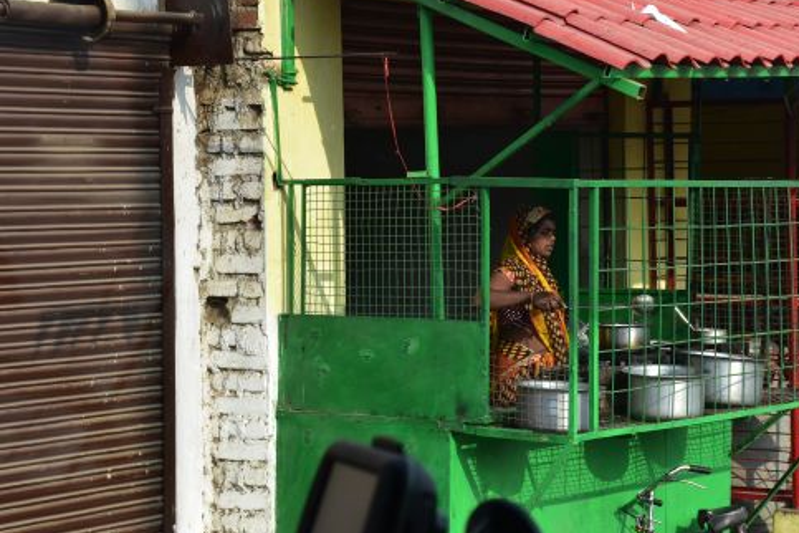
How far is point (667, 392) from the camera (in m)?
7.621
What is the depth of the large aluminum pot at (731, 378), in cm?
802.3
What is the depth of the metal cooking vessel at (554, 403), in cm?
724.6
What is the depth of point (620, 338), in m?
8.703
